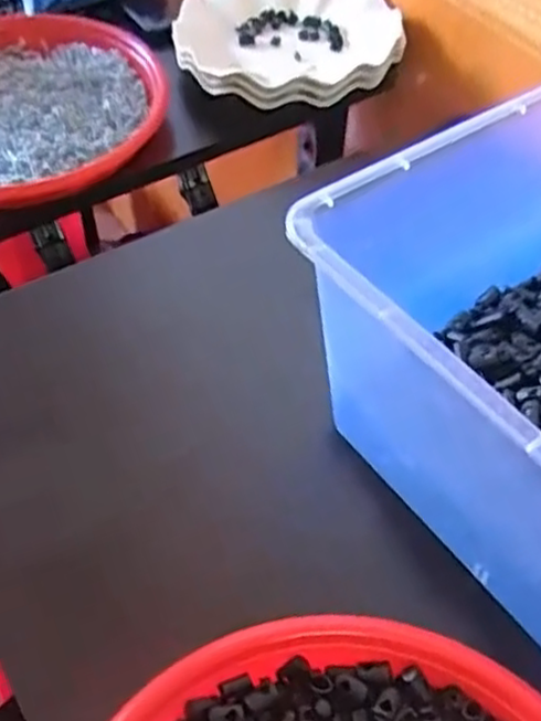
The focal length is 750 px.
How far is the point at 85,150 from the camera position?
22.99 inches

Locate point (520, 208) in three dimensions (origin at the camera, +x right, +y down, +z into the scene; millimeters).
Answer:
(143, -86, 448)

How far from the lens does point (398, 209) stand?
0.375 metres

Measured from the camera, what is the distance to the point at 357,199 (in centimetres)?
35.3

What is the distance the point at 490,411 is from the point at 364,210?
0.421 feet

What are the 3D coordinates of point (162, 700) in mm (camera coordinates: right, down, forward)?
(-47, 147, 312)

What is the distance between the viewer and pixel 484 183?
1.357 feet

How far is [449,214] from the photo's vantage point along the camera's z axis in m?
0.408

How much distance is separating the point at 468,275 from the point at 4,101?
40.9cm

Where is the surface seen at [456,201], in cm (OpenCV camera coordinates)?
(9.7, -8.1, 40.7)

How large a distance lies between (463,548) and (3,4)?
25.31 inches

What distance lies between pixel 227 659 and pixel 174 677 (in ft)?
0.081

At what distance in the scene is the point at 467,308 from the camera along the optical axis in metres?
0.466

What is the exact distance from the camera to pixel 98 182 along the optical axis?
57.4 cm

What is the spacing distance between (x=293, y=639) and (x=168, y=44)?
58.6 cm

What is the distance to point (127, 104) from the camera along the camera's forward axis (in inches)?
24.79

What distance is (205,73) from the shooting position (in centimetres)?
62.3
